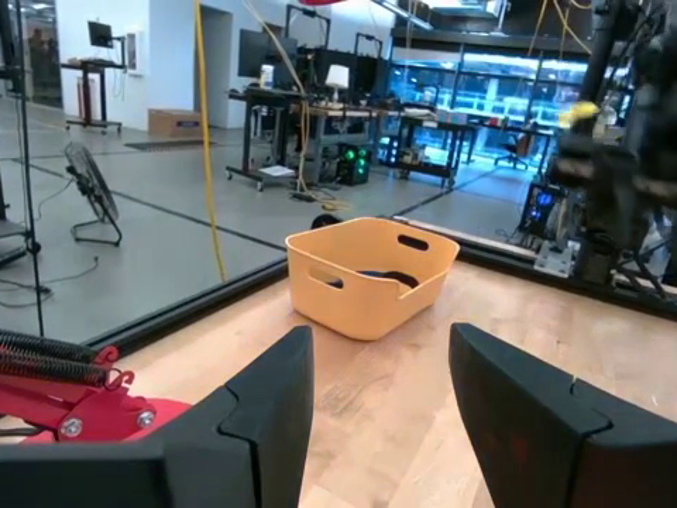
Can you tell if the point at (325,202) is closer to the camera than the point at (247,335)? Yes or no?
no
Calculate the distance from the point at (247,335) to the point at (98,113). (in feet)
It's about 20.1 ft.
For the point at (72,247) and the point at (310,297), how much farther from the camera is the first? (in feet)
Around 7.1 ft, I think.
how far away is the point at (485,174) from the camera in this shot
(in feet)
It's roughly 15.8 ft from the lens.
